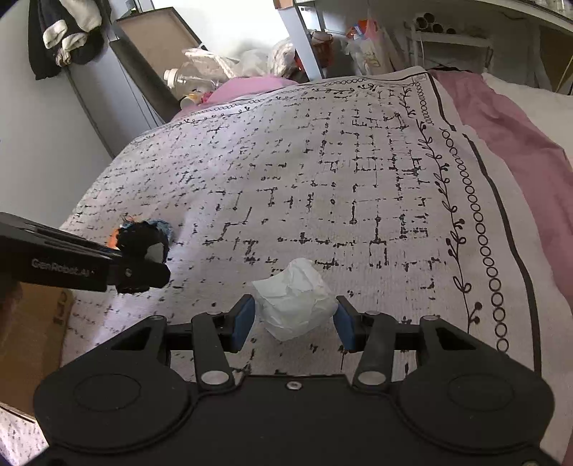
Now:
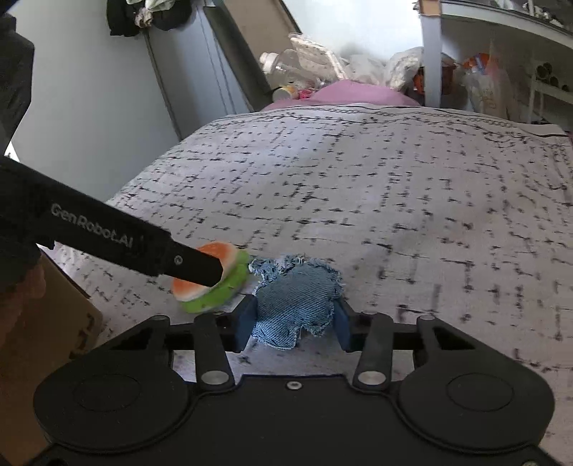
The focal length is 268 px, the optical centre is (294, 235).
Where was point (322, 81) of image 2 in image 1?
[217, 84]
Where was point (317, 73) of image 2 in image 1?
[212, 77]
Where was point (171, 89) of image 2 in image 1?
[97, 117]
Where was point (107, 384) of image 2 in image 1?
on the gripper
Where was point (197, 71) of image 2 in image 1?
[117, 95]
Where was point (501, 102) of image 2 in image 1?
[384, 60]
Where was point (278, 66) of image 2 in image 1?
[179, 79]
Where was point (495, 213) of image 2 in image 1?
[312, 151]
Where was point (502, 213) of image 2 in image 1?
[319, 150]
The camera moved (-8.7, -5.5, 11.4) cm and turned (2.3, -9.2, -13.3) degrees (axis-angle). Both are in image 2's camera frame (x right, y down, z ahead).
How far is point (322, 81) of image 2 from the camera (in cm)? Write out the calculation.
Same point in image 1: (217, 84)
Lens distortion: too large to triangulate
Depth ≈ 65.0 cm
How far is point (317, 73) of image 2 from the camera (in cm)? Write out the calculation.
Same point in image 1: (212, 77)
Lens distortion: too large to triangulate
Depth ≈ 65.9 cm
